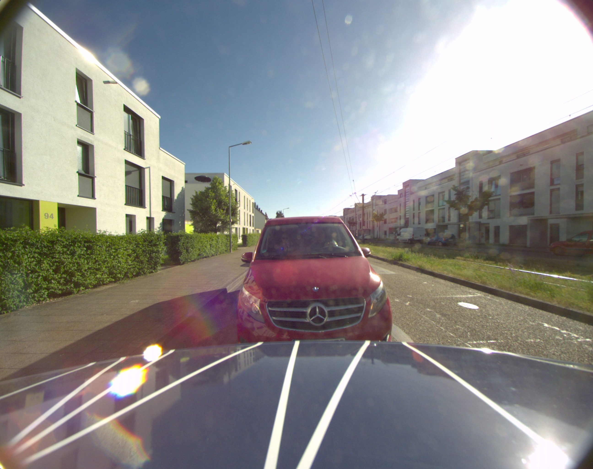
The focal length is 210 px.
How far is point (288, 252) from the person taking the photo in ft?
14.0

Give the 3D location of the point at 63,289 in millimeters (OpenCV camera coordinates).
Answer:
(-5310, 1188, 4721)

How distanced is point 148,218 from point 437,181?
149 feet

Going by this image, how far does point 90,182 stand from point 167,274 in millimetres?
5509

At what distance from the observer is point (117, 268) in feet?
20.1

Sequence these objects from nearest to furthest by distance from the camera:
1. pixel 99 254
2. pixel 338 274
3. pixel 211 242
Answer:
pixel 338 274, pixel 99 254, pixel 211 242

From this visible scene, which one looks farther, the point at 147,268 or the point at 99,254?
the point at 147,268

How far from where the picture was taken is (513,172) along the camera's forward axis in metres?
24.2

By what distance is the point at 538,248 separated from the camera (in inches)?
761

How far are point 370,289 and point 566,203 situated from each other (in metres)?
29.9

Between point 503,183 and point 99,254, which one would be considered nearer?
point 99,254

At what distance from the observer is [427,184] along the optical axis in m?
41.7

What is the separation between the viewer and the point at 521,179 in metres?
24.5

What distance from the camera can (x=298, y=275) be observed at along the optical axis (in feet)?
8.71

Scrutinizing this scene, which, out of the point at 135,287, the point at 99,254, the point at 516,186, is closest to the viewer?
the point at 99,254

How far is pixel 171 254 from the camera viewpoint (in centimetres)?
944

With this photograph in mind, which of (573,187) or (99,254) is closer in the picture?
(99,254)

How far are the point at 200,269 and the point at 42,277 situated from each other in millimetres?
5255

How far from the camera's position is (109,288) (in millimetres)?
6091

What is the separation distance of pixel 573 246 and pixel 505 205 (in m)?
14.5

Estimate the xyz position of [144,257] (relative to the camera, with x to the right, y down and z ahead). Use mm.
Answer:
(-5271, 716, 7181)

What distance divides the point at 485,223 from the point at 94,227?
38851 mm

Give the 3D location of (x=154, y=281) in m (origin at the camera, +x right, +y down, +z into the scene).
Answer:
(-4.78, 1.49, 6.94)
